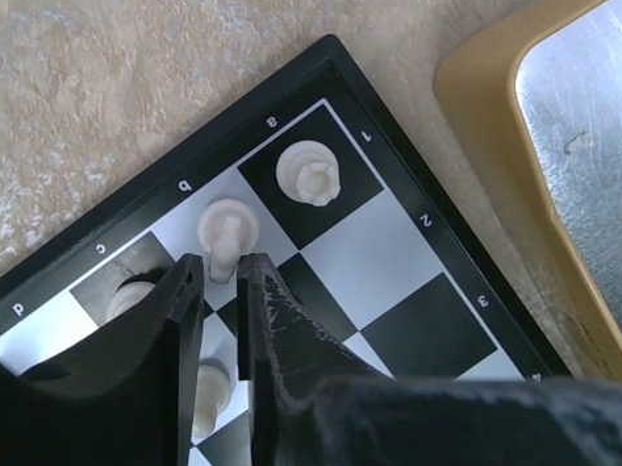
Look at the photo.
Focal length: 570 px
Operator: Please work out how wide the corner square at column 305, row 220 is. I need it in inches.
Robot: 1.2
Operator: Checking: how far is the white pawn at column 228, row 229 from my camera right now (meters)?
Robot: 0.165
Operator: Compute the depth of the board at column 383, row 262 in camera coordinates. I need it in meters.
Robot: 0.171
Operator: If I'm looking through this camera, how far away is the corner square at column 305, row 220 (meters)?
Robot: 0.169
